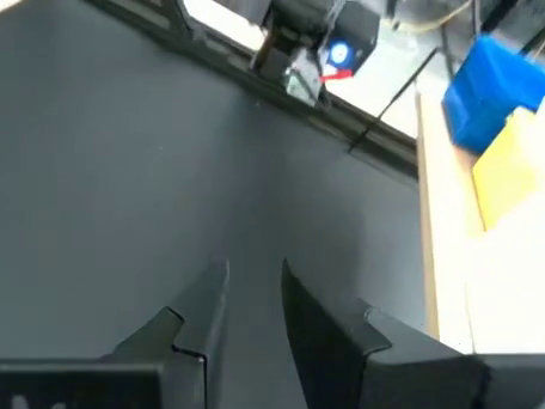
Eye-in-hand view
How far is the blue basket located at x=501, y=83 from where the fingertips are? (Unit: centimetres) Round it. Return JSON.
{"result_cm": 36}

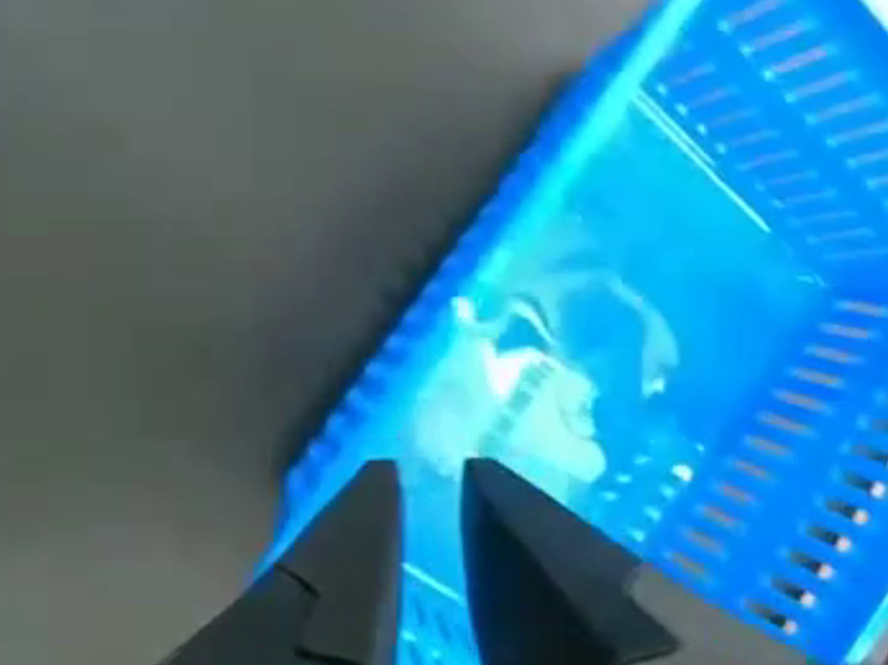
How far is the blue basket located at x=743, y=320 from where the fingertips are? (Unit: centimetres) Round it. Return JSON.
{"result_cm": 12}

